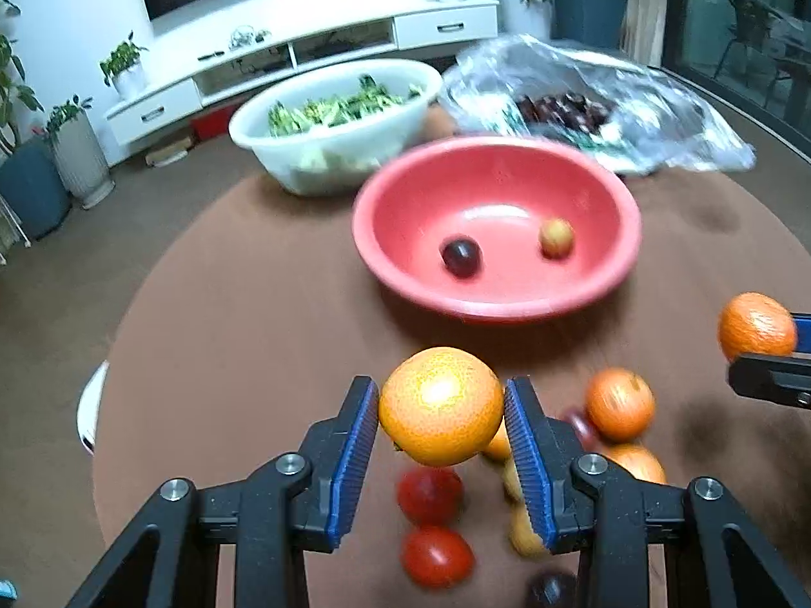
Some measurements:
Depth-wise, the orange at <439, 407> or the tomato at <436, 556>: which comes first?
The orange
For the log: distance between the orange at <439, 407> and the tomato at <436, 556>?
Around 94 mm
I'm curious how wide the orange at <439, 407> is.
Around 34 mm
